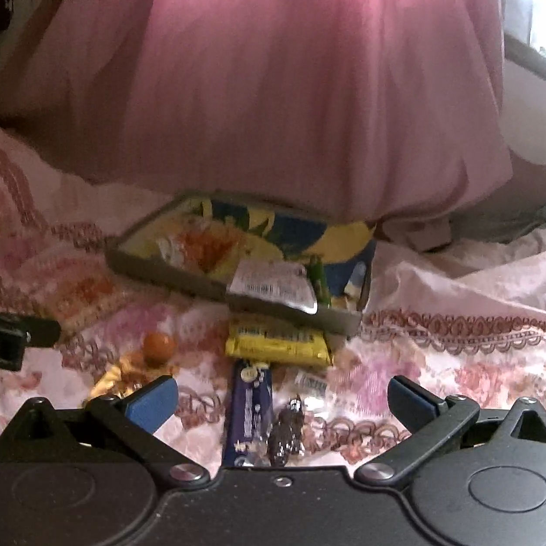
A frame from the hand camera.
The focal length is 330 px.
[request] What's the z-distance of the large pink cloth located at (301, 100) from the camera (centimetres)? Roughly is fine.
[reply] It's 59cm away.
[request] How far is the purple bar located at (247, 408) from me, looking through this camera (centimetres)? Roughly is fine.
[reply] Approximately 27cm.
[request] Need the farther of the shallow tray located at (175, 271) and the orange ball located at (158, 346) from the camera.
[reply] the shallow tray
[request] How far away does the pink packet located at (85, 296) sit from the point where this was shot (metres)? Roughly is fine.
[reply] 0.34m from the camera.
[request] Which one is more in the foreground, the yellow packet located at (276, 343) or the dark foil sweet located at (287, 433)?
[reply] Pretty sure it's the dark foil sweet.
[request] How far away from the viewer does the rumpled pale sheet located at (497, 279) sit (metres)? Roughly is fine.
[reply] It's 0.44m away.
